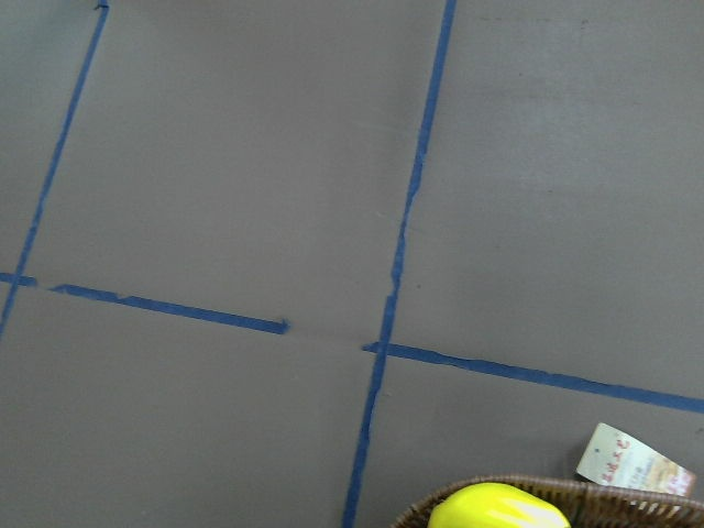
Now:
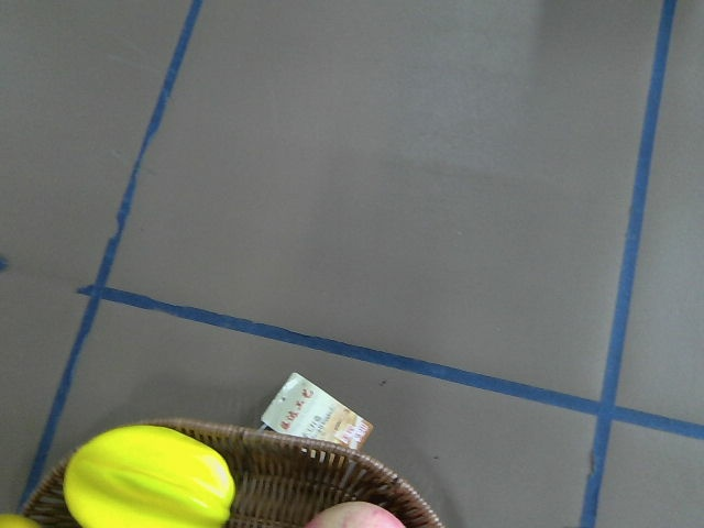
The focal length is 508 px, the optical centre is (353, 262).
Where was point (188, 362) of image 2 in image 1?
[486, 415]
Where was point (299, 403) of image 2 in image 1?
[617, 454]
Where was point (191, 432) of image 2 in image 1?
[530, 488]
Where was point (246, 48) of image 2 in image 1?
[497, 105]
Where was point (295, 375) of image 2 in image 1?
[604, 426]
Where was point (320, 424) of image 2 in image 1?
[643, 475]
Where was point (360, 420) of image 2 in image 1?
[682, 470]
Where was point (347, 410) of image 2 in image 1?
[666, 460]
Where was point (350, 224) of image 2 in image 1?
[635, 270]
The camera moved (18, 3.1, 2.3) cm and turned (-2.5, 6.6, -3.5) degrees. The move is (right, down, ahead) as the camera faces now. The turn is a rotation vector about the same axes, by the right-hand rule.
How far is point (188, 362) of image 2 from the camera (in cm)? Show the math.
In image 1: (486, 415)
Lens distortion: small
With the camera's turn undone = (486, 415) rotated by (2.5, -6.6, 3.5) degrees = (415, 394)
Disparity in x = 415 - 188 = 227 px
Pixels from centre = 415 - 353 = 62 px
Depth = (focal length * move right - pixels from centre * move ahead) / disparity = (508 * 18 - 62 * 2.3) / 227 = (9144 - 142.6) / 227 = 9001.4 / 227 = 39.7 cm
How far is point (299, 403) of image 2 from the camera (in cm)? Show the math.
In image 1: (617, 454)
Lens distortion: small
With the camera's turn undone = (617, 454) rotated by (2.5, -6.6, 3.5) degrees = (533, 433)
Disparity in x = 533 - 299 = 234 px
Pixels from centre = 533 - 353 = 180 px
Depth = (focal length * move right - pixels from centre * move ahead) / disparity = (508 * 18 - 180 * 2.3) / 234 = (9144 - 414) / 234 = 8730 / 234 = 37.3 cm
